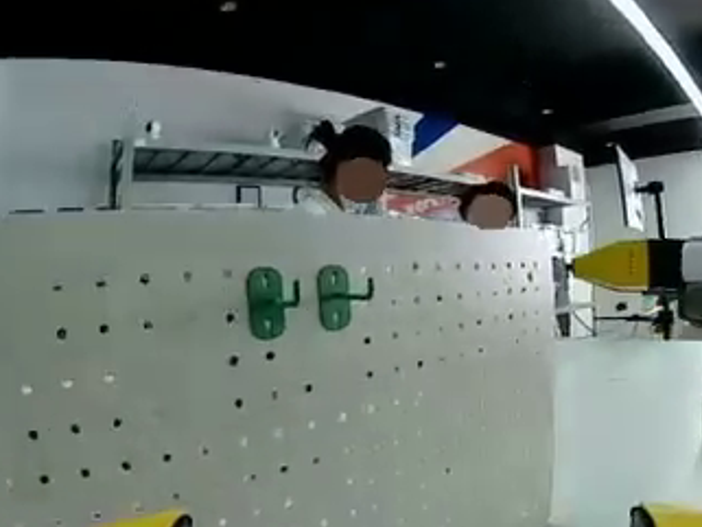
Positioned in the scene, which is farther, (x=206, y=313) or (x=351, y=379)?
(x=351, y=379)

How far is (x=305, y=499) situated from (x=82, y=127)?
109.67 inches

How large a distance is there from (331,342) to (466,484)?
0.684 ft

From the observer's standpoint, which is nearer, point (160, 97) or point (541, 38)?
point (160, 97)

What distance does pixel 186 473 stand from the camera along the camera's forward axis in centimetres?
24.5

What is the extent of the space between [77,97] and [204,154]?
0.97m

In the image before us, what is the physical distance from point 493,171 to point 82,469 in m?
4.68

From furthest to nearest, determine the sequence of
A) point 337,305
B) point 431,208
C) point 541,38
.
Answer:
point 431,208 → point 541,38 → point 337,305

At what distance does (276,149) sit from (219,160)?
0.34 m

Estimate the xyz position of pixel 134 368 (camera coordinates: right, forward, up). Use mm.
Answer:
(-123, 234, -56)

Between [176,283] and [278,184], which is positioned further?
[278,184]

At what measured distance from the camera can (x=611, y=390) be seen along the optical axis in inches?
41.34

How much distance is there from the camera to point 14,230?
0.20m

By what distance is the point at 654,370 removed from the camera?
3.881ft

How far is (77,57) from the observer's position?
2343 millimetres

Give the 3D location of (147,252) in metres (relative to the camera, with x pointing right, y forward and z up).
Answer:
(-0.115, 0.244, 0.008)

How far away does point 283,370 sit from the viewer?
28.9 cm

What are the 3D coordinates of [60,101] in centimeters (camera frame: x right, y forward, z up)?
(-177.3, 226.7, 99.4)

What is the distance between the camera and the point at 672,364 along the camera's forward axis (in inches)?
48.14

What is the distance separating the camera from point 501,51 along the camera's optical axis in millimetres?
3207

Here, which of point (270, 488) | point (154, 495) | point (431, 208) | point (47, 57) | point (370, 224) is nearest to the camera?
point (154, 495)

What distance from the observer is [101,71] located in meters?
2.41

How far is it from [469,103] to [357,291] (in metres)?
4.06
